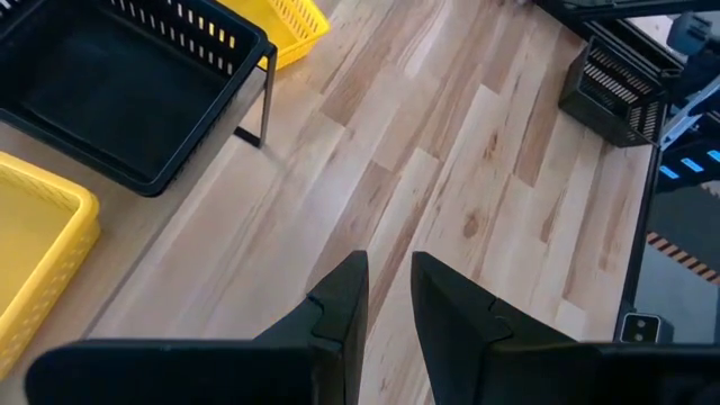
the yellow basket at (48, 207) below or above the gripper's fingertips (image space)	above
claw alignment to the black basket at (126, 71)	17.2 cm to the left, 5.8 cm up
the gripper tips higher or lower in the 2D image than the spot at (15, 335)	higher
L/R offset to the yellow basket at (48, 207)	19.1 cm to the left
